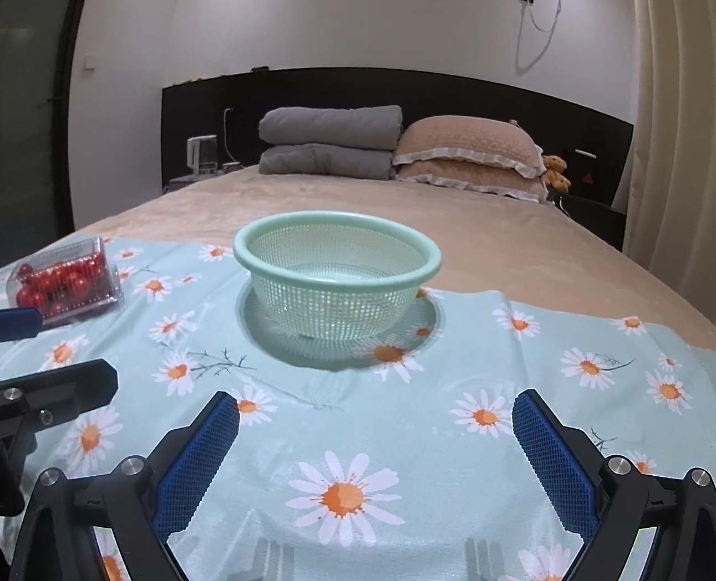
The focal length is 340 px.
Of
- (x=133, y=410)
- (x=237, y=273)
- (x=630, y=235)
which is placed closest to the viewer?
(x=133, y=410)

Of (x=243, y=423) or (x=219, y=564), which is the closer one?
(x=219, y=564)

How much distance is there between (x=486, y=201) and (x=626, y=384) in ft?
3.16

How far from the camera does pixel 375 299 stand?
0.28 metres

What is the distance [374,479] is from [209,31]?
256.8cm

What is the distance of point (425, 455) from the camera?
0.655 feet

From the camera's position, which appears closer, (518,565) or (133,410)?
(518,565)

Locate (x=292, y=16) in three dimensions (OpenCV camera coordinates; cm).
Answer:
(-41.4, -166.5, 154.3)

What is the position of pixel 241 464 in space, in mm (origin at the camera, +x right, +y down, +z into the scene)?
(-73, 107, 181)

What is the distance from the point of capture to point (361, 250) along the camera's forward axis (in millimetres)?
437

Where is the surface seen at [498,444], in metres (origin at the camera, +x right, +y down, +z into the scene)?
(0.097, 0.108, 0.206)

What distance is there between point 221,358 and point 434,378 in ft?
0.60

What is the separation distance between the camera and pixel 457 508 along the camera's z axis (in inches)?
6.27

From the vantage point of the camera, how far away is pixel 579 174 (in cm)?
153.2

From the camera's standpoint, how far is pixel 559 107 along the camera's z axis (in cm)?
143.9

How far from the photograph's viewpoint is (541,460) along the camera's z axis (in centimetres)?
8.1

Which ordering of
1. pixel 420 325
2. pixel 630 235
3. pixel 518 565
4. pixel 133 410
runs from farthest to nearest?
pixel 630 235 > pixel 420 325 > pixel 133 410 > pixel 518 565

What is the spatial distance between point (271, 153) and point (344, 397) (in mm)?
1429

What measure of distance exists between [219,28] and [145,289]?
224.7 cm

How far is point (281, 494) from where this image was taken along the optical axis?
16.5cm

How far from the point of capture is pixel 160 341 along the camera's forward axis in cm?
28.2

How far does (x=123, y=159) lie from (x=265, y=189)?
4.730 feet

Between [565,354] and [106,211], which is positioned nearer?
[565,354]
